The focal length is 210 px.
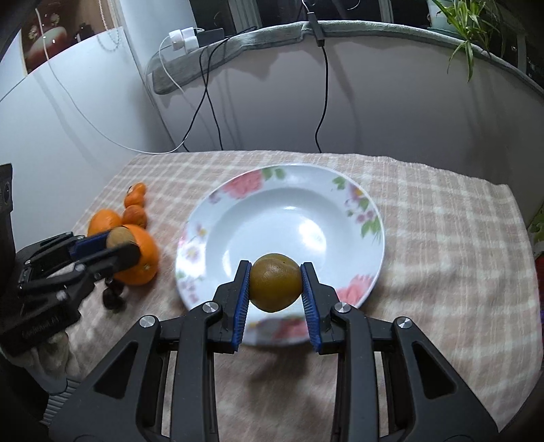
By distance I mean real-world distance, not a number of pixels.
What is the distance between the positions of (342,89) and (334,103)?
34 millimetres

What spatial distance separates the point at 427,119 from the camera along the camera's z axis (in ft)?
0.95

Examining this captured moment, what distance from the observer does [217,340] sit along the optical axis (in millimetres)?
64

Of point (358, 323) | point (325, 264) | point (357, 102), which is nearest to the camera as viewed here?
point (358, 323)

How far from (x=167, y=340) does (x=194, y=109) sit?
1.796 feet

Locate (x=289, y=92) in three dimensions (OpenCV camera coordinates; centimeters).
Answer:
(3.1, -24.4, 36.7)

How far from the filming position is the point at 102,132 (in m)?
0.36

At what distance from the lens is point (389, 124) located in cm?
33.8

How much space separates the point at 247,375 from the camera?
120mm

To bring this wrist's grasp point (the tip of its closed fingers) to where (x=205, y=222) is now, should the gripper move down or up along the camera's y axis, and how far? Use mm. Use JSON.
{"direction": "up", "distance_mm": 29}

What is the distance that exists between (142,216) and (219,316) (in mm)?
236

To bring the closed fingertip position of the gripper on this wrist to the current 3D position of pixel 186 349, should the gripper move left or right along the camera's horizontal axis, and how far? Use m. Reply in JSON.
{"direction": "left", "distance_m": 0.029}

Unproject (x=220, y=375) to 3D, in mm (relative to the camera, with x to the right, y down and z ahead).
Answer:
(-41, 123, 121)

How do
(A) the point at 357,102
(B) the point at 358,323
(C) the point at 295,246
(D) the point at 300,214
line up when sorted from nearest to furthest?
(B) the point at 358,323, (C) the point at 295,246, (D) the point at 300,214, (A) the point at 357,102

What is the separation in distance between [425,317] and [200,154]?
396 mm

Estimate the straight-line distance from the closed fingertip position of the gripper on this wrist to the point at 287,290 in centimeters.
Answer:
2.8

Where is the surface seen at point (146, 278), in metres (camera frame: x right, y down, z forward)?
(-0.129, 0.065, 0.177)

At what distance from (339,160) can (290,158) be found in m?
0.07

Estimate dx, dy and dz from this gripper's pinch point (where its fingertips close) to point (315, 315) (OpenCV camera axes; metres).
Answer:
(0.016, 0.004, -0.053)

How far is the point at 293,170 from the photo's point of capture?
0.725 feet

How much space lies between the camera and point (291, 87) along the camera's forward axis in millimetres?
357

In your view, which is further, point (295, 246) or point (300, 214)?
point (300, 214)

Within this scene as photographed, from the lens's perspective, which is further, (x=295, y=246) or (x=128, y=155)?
(x=128, y=155)

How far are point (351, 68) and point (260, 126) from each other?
0.24m

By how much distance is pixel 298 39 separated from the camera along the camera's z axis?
0.27m

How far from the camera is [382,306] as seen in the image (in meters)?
0.14
